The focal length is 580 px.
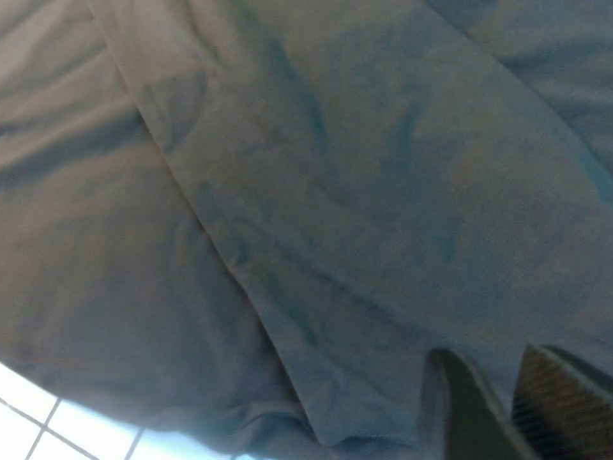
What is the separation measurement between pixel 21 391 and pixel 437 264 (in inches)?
8.70

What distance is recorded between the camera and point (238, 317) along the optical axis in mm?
286

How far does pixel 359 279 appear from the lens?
281 millimetres

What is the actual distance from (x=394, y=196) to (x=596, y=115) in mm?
102

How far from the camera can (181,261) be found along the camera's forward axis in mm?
299

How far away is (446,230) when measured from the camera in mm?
281

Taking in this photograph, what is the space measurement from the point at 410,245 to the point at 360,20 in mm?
130

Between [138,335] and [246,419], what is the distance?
0.233 ft

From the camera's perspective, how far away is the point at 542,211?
27.6 centimetres

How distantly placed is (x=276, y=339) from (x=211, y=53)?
0.17 metres

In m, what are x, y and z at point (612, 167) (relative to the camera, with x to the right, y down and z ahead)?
(0.142, -0.029, 0.278)

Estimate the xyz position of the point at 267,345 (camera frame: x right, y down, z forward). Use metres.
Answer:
(-0.019, 0.056, 0.280)

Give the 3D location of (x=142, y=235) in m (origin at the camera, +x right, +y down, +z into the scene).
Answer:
(-0.088, 0.003, 0.307)

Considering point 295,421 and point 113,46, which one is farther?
point 113,46

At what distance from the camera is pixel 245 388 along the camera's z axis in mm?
275

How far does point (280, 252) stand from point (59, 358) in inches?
5.04

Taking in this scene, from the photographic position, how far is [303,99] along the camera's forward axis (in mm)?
313

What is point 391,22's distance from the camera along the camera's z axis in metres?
0.32

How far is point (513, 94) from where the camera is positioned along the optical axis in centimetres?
29.5
